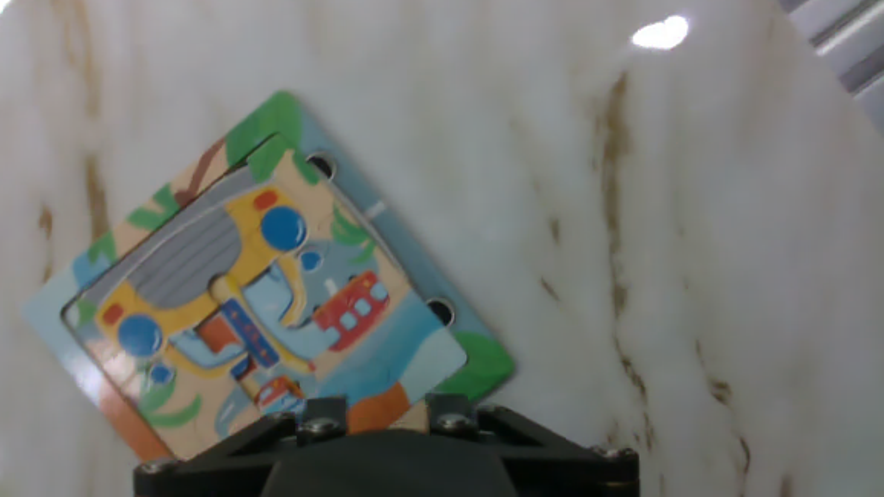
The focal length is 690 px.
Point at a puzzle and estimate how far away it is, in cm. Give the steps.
Location: (243, 306)
Edge pixels: (133, 448), (401, 227)
Apparent span = sqrt((401 - 133)^2 + (448 - 227)^2) = 347 px
Physical span ≈ 14.4 cm
Distance = focal length * physical span / apparent span = 690 * 14.4 / 347 = 28.6 cm
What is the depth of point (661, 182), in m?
0.272
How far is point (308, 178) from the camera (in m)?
0.277
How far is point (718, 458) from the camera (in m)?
0.275
